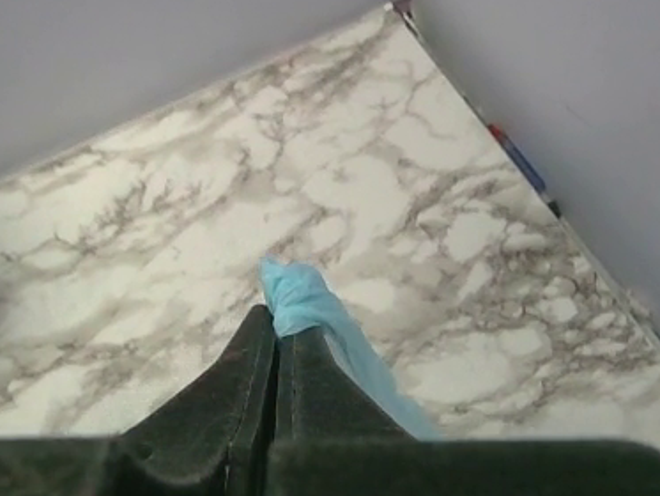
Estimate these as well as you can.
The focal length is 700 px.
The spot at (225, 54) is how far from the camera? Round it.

The depth at the spot at (225, 54) is 70 cm.

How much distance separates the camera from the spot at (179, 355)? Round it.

The camera is separated from the spot at (179, 355) by 58 cm.

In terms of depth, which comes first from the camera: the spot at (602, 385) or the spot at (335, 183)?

In the depth comparison of the spot at (602, 385) and the spot at (335, 183), the closer one is the spot at (602, 385).

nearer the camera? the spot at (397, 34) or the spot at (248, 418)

Comparing how far the spot at (397, 34) and the spot at (248, 418) are from the camera, the nearer is the spot at (248, 418).

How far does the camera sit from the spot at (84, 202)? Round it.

From the viewpoint of this photo, the spot at (84, 202) is 66 cm away.

